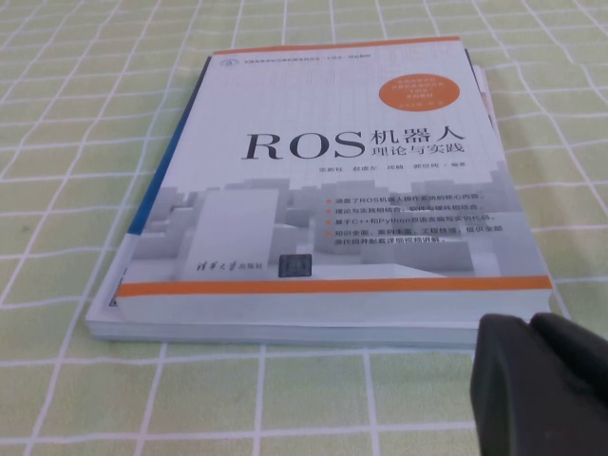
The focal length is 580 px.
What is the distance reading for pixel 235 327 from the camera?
270mm

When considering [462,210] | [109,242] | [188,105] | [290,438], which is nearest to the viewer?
[290,438]

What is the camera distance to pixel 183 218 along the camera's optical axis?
0.307 metres

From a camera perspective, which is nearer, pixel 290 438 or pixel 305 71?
pixel 290 438

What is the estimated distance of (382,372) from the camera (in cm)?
25.6

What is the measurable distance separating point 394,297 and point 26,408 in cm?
17.9

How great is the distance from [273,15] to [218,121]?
0.785 feet

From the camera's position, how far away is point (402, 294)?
24.8cm

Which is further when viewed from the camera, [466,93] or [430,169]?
[466,93]

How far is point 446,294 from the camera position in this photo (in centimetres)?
24.4

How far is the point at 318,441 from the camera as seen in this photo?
0.238 metres

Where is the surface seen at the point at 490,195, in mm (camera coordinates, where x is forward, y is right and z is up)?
(285, 91, 19)

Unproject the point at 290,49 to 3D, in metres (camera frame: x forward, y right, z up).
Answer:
(0.448, -0.012, 0.142)

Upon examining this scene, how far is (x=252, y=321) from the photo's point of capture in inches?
10.50

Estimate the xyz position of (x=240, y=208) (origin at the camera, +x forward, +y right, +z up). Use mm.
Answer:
(304, -35, 13)

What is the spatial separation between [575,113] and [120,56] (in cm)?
39.6

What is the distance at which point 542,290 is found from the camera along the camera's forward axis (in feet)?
0.778

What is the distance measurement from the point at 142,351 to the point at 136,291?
0.035 m

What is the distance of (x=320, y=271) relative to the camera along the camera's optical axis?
0.863ft

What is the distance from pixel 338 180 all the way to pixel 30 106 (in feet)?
1.039

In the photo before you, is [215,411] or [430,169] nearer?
[215,411]

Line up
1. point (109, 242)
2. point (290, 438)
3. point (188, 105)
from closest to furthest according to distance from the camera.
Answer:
point (290, 438) → point (109, 242) → point (188, 105)

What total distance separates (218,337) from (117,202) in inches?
5.71
